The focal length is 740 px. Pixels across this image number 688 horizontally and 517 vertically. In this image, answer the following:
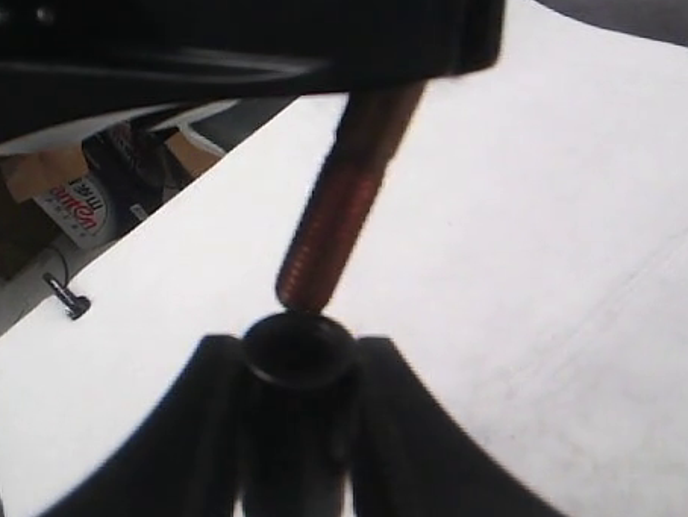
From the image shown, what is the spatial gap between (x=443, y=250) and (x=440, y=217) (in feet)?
0.11

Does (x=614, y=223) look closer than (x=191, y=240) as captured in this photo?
Yes

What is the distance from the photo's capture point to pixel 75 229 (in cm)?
200.8

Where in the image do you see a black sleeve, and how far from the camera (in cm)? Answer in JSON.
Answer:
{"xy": [297, 422], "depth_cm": 10.8}

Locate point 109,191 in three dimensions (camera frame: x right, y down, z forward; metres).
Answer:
(-0.641, -0.181, 2.010)

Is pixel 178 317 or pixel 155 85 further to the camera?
pixel 178 317

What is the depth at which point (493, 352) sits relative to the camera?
0.46m

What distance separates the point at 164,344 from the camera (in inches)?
23.28

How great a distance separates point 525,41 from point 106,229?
64.16 inches

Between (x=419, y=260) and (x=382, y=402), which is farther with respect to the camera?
(x=419, y=260)

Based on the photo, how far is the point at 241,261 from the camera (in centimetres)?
61.5

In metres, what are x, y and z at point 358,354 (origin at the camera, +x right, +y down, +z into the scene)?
(0.002, 0.014, 0.110)

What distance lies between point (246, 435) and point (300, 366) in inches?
0.57

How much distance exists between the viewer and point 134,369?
589mm

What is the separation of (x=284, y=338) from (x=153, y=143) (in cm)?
199.9

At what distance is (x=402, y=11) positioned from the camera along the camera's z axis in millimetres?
83

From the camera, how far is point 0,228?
6.617 ft

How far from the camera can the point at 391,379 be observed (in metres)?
0.10
